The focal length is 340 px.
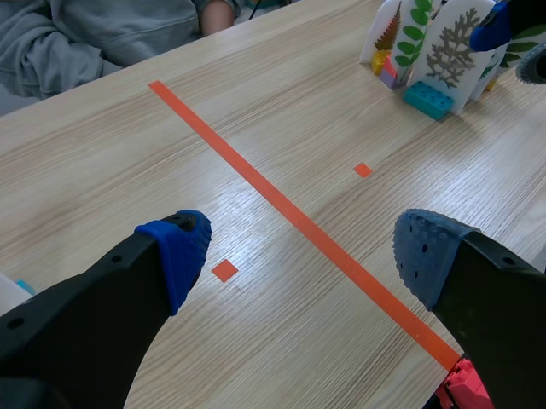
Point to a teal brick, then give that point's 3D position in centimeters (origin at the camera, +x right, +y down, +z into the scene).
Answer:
(429, 97), at (22.7, -17.0, 49.3)

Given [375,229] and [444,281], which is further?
[375,229]

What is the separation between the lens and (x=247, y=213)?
1.279 ft

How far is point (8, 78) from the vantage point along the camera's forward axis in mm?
673

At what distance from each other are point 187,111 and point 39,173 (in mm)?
206

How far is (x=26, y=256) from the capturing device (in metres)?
0.35

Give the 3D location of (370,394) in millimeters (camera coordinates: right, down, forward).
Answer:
(82, 158, 288)

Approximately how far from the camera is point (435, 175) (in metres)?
0.43

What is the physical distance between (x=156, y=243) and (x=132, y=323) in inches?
0.89

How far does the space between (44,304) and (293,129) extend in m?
0.43

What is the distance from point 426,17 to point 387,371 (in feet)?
1.48

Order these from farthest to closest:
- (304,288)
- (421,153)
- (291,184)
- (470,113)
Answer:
(470,113), (421,153), (291,184), (304,288)

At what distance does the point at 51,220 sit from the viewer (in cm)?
37.4

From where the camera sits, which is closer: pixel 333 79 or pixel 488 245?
pixel 488 245

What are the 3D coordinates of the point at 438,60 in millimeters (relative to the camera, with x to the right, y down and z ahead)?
(230, -216, 472)

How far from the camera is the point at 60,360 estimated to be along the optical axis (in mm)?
66

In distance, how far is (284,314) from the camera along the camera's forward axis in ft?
1.07

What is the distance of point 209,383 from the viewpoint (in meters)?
0.29
